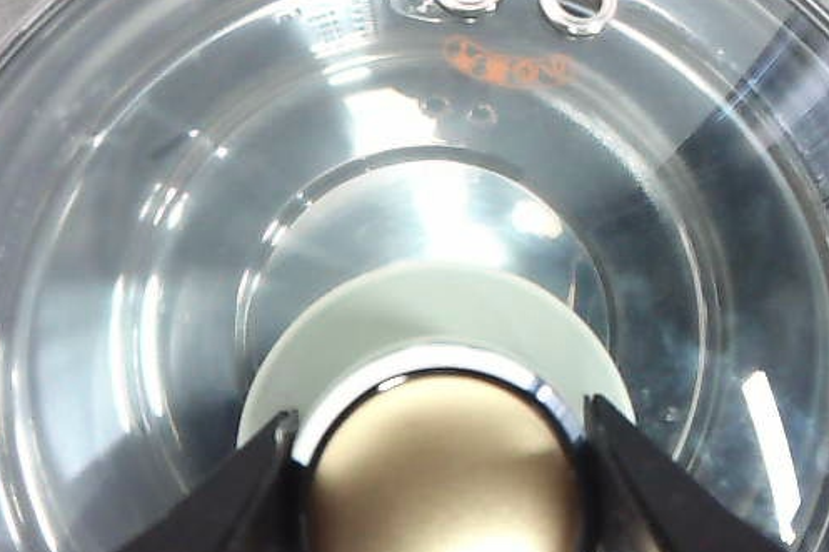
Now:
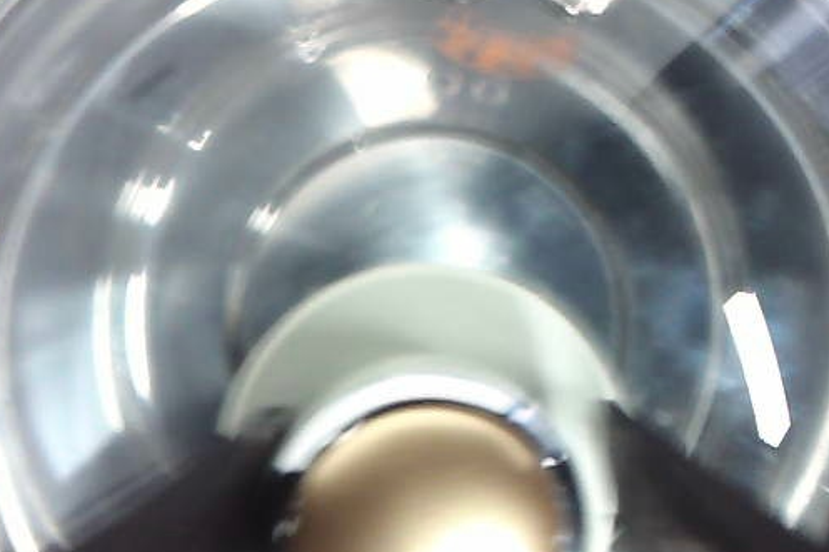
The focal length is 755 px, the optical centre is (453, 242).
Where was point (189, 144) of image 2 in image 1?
[206, 159]
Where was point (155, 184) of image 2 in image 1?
[173, 196]
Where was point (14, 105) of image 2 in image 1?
[53, 117]
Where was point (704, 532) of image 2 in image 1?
on the gripper
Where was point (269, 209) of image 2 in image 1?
[278, 223]
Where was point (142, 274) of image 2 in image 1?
[155, 283]
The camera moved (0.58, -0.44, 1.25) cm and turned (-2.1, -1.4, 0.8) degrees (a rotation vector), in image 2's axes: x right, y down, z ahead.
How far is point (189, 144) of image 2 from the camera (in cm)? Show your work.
Same point in image 1: (206, 159)
Lens distortion: small
With the camera's turn undone = (206, 159) rotated by (2.1, 1.4, -0.8) degrees = (224, 135)
Shift in x = 224 - 189 = 35 px
Pixels from centre = 224 - 453 = -229 px
Depth = (focal length × move right - pixels from centre × move ahead) / shift = (755 × 0.58 - (-229) × 1.25) / 35 = (437.9 - (-286.25)) / 35 = 724.15 / 35 = 20.7 cm
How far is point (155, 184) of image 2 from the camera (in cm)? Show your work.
Same point in image 1: (173, 196)
Lens distortion: small
With the camera's turn undone = (173, 196) rotated by (2.1, 1.4, -0.8) degrees = (192, 172)
Shift in x = 192 - 155 = 37 px
Pixels from centre = 192 - 453 = -261 px
Depth = (focal length × move right - pixels from centre × move ahead) / shift = (755 × 0.58 - (-261) × 1.25) / 37 = (437.9 - (-326.25)) / 37 = 764.15 / 37 = 20.7 cm
